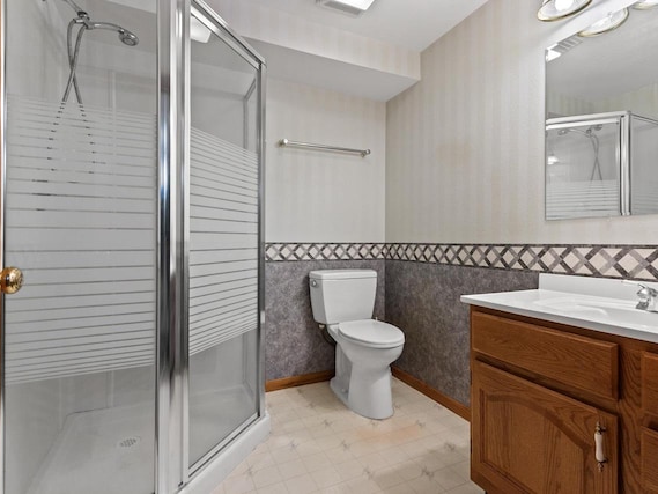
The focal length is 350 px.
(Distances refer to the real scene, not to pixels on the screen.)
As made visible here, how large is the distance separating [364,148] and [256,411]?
195cm

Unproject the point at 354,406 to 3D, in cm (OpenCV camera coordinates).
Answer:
(15, 95, 208)

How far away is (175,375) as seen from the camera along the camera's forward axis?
134cm

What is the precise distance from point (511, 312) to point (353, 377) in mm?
1192

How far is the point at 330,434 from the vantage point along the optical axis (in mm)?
1841

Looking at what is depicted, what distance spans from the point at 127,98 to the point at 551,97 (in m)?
1.78

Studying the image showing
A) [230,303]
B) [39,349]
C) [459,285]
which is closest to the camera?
[39,349]

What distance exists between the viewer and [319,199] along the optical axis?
255 centimetres

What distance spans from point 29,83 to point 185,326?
0.93m

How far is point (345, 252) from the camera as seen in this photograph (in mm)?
2616

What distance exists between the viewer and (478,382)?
130 centimetres

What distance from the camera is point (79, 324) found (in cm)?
127

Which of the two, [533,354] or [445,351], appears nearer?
[533,354]

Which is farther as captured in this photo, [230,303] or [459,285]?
[459,285]

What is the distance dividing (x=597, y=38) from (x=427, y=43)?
42.8 inches

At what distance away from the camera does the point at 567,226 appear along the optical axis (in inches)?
58.1

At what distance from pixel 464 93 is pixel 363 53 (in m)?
0.69

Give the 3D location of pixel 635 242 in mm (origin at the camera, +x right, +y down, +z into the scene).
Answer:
(1144, -17, 1253)

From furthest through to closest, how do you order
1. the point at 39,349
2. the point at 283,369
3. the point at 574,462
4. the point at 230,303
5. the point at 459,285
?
the point at 283,369 → the point at 459,285 → the point at 230,303 → the point at 39,349 → the point at 574,462

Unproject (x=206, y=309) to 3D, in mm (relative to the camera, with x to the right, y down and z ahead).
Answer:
(-521, 267, 1513)

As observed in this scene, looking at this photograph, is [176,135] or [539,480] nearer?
[539,480]

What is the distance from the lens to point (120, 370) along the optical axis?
1.35 metres

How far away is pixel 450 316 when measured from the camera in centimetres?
208
